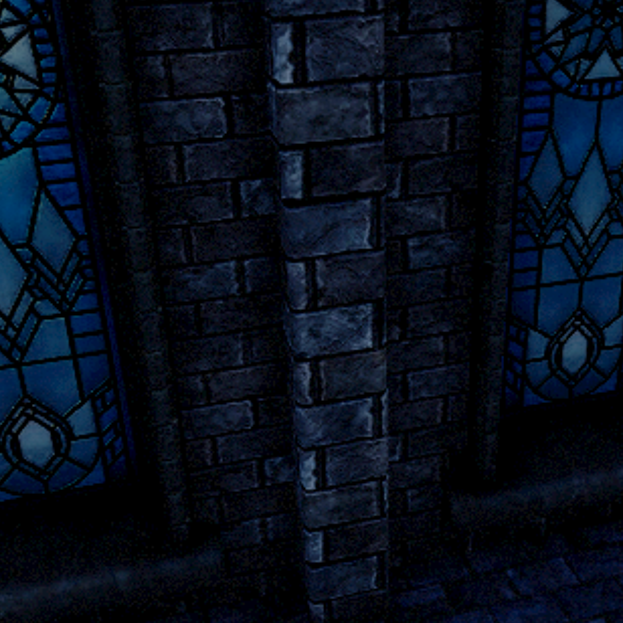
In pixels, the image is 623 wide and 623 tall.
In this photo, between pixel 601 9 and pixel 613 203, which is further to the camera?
pixel 613 203

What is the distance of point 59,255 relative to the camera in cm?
298

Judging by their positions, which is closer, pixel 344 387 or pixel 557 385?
pixel 344 387

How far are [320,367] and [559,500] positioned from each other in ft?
5.79

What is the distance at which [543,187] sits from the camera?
3381mm

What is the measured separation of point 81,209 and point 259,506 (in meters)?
1.83

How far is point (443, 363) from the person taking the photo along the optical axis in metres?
3.48

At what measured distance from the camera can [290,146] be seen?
245 centimetres

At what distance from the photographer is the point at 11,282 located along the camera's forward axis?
2.99m

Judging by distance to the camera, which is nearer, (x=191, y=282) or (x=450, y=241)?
(x=191, y=282)

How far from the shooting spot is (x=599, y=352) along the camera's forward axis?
4.01 meters

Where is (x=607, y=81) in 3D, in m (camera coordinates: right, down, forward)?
(1.49, -1.17, 3.17)

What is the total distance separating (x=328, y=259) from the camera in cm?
273

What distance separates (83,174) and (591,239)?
2689mm

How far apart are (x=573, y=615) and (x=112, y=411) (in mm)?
2647

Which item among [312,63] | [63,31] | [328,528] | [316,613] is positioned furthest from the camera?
[316,613]

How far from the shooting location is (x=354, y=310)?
2.88 meters

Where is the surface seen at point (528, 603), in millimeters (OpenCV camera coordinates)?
(1155, 1503, 3910)

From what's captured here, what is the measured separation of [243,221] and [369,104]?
2.57 ft

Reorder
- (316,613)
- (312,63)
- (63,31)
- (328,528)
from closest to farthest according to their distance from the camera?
(312,63)
(63,31)
(328,528)
(316,613)

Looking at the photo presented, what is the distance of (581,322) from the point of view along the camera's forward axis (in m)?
3.87

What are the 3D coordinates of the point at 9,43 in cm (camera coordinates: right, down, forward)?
(-126, -112, 248)

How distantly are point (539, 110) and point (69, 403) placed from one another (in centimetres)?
279
